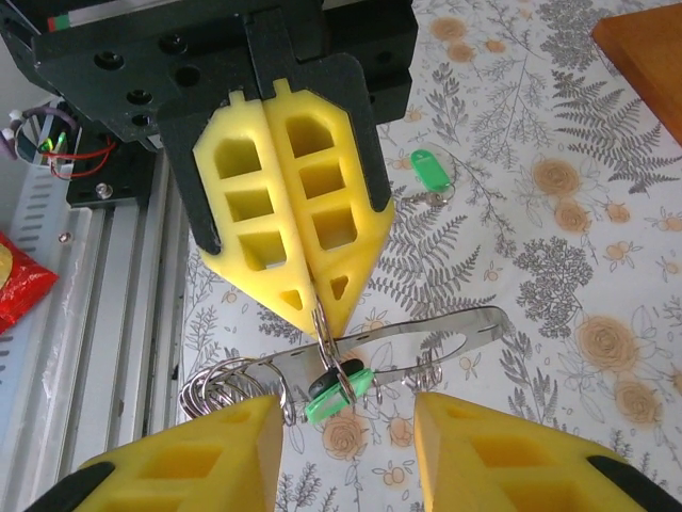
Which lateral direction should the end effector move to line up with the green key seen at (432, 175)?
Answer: right
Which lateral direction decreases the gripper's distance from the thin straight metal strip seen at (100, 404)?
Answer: left
